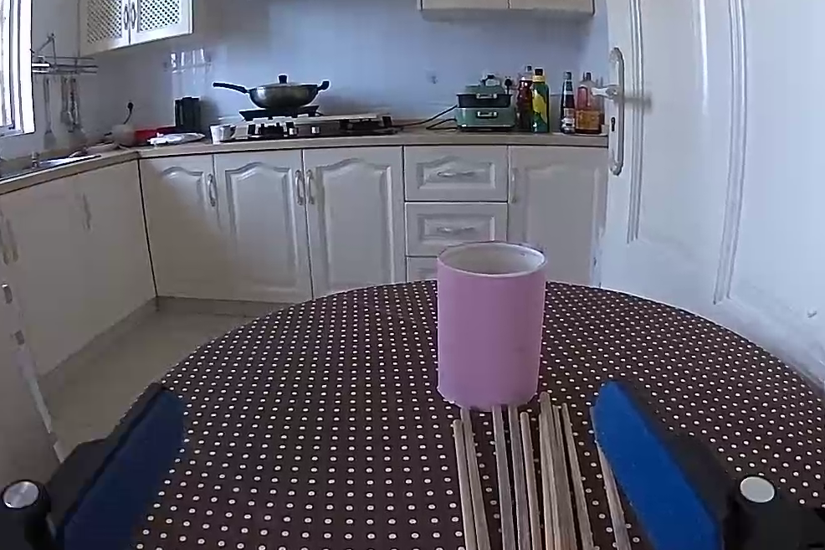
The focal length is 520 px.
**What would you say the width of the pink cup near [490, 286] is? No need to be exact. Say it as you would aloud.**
Seven centimetres.

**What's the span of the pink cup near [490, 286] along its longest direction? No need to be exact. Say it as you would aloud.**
Eleven centimetres.

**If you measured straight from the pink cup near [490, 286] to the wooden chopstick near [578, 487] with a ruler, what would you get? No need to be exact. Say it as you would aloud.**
Thirteen centimetres.

